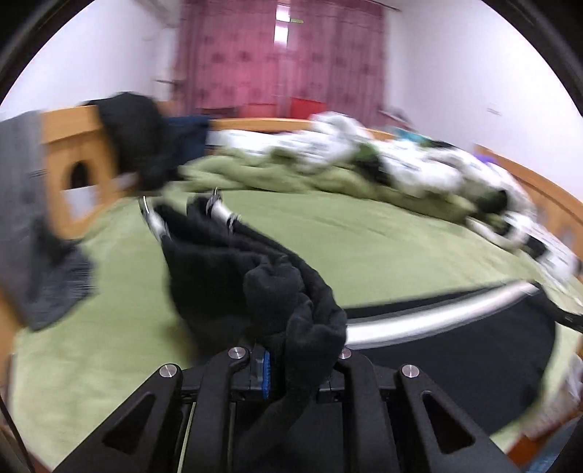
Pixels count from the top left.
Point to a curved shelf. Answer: I don't see the curved shelf anywhere in the frame.
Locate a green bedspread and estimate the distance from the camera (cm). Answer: (328,239), 51 centimeters
